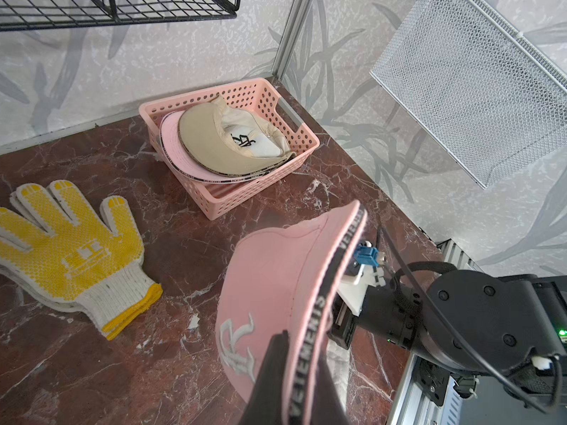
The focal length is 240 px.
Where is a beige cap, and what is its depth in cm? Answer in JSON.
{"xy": [209, 143], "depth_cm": 41.0}
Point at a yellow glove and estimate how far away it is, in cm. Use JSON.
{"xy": [74, 264], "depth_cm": 32.2}
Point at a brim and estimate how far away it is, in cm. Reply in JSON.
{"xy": [180, 160], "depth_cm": 36.7}
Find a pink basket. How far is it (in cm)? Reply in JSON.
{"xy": [251, 95], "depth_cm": 56.9}
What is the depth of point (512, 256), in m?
0.64
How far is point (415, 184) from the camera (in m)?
0.71
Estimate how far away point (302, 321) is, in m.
0.08
